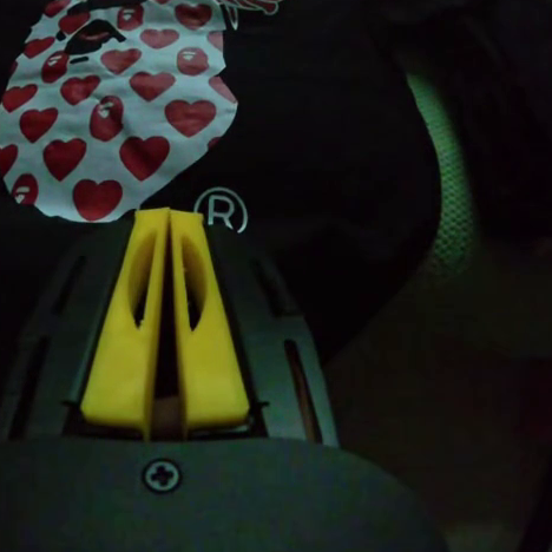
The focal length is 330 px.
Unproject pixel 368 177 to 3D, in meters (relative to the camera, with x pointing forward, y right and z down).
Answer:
(0.262, 0.078, -0.076)

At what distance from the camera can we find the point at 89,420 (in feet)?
0.185

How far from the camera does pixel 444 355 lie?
0.864 feet

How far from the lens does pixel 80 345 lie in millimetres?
64

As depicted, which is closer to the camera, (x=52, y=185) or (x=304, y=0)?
(x=52, y=185)

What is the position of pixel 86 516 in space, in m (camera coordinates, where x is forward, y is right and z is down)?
(0.039, -0.026, 0.039)

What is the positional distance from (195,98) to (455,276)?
27.2 cm

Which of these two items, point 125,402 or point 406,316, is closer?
point 125,402

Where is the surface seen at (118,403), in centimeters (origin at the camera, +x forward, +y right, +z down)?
(5.9, -3.0, 2.7)

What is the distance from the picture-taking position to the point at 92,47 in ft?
0.815

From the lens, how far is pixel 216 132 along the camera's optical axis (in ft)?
0.817

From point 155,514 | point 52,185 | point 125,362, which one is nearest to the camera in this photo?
point 155,514

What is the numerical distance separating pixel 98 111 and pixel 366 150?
0.236m

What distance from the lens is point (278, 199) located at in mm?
249

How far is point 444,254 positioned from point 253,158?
18.0 centimetres

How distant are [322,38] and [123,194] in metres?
0.264

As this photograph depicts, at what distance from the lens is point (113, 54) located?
251 millimetres

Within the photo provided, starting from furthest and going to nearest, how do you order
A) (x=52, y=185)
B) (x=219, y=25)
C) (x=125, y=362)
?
(x=219, y=25), (x=52, y=185), (x=125, y=362)

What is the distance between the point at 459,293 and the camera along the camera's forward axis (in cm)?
27.6

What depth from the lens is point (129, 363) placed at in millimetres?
66

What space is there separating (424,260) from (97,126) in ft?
0.980

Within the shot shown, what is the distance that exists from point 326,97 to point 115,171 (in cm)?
19.9

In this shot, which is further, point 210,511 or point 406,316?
point 406,316
